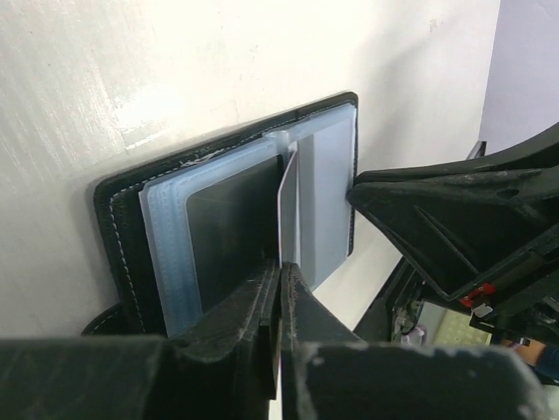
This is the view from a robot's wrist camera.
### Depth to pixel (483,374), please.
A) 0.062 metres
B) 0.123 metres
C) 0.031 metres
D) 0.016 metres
C) 0.031 metres

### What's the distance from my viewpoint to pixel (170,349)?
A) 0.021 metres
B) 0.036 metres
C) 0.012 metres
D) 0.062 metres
B) 0.036 metres

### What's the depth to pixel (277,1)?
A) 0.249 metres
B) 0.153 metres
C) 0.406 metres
B) 0.153 metres

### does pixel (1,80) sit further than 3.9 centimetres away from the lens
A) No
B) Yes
B) Yes

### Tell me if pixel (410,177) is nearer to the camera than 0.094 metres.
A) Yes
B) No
B) No

